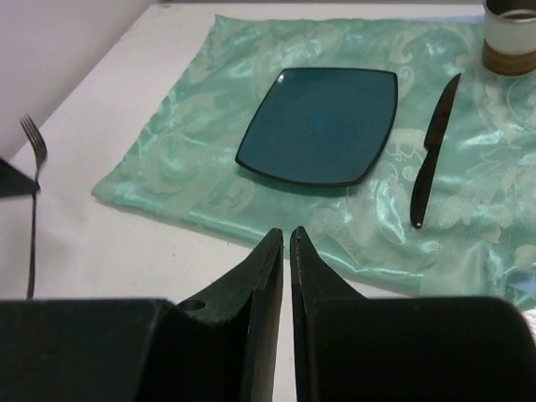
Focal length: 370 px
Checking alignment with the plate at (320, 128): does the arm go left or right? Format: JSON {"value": "right"}
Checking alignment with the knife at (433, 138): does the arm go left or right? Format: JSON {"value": "right"}
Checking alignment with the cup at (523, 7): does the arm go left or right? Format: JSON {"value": "right"}
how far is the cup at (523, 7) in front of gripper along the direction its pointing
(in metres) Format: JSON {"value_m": 0.336}
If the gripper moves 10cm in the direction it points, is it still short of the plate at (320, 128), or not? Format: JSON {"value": true}
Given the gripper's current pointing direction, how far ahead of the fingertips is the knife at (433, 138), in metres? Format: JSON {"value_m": 0.226}
